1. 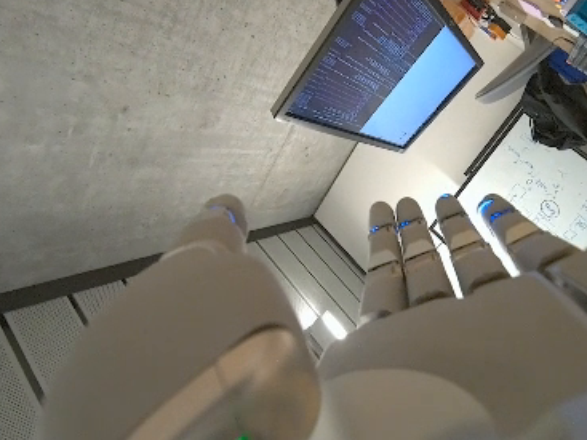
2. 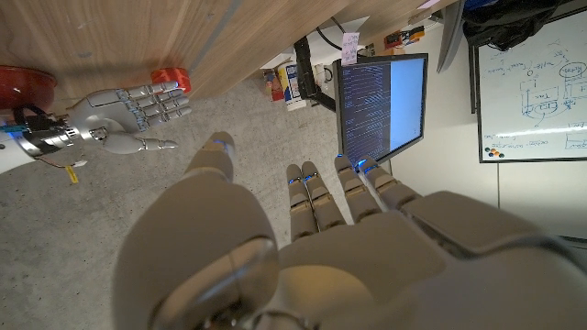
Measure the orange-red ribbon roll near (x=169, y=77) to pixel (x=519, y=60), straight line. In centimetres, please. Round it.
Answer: 191 cm
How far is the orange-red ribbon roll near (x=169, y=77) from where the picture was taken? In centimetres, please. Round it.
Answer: 52 cm
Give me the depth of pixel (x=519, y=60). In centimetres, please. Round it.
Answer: 126 cm
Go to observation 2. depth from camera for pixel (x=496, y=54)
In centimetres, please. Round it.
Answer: 132 cm
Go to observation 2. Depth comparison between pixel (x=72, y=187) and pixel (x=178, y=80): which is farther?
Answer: pixel (x=72, y=187)
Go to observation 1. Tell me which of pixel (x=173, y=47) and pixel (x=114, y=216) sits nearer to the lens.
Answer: pixel (x=173, y=47)
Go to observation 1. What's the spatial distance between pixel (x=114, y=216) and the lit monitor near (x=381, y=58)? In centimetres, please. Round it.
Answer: 123 cm
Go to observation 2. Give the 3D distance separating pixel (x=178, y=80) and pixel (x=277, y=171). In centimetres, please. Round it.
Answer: 80 cm
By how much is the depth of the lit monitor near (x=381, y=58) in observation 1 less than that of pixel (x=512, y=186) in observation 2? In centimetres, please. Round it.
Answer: 87 cm
